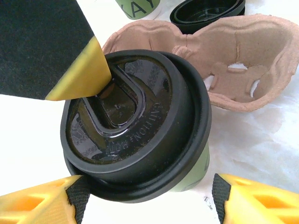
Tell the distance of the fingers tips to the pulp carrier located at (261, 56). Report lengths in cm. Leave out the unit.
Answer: 18.6
